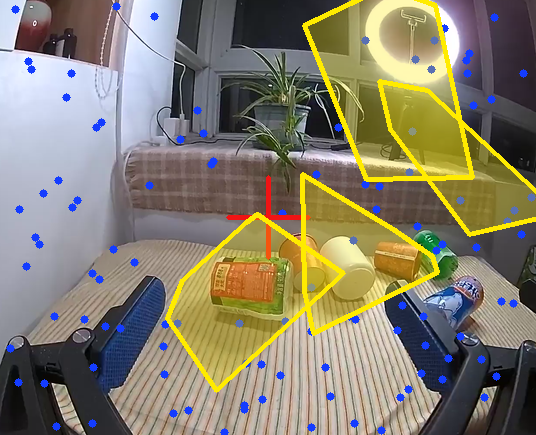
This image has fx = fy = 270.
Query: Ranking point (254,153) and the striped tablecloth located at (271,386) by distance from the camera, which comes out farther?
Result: Point (254,153).
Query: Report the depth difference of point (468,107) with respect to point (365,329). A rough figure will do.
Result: ~80 cm.
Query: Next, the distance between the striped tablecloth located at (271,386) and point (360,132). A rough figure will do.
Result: ~128 cm.
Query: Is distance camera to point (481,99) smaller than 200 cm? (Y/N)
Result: Y.
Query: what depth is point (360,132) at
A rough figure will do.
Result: ~126 cm.
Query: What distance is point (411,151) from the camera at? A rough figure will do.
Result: ~126 cm.
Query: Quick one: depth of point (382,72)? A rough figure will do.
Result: ~111 cm.
